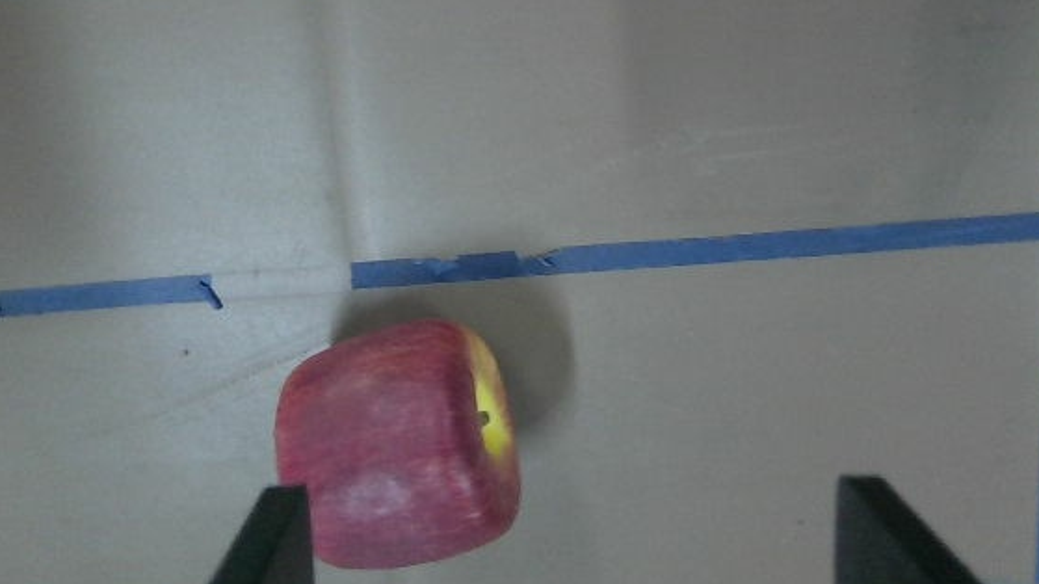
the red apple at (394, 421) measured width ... 75 millimetres
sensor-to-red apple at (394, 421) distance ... 249 millimetres
